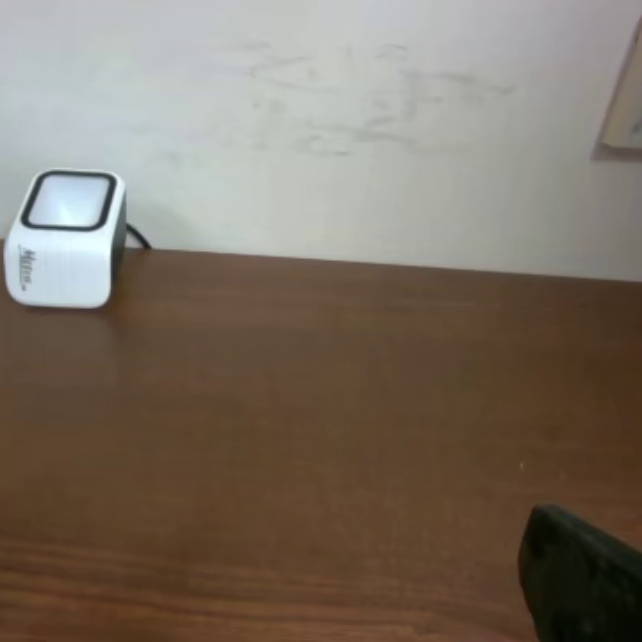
Could you estimate how far the white scanner is from the camera?
A. 23.6 centimetres
B. 49.6 centimetres
C. 72.0 centimetres
D. 34.2 centimetres
B. 49.6 centimetres
Is the white scanner located on the left relative to the gripper in this image?
A. Yes
B. No
A. Yes
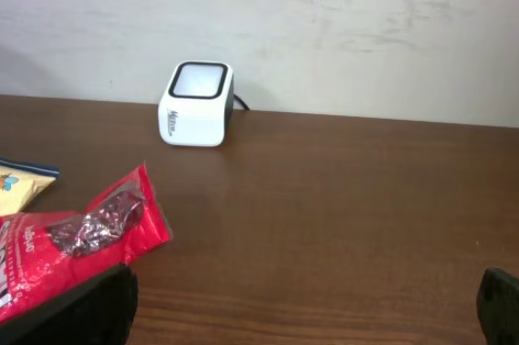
Could you estimate how far the red snack packet is from the camera?
A. 13.2 centimetres
B. 27.0 centimetres
C. 6.5 centimetres
D. 55.2 centimetres
B. 27.0 centimetres
Is the red snack packet located on the left relative to the gripper in this image?
A. No
B. Yes
B. Yes
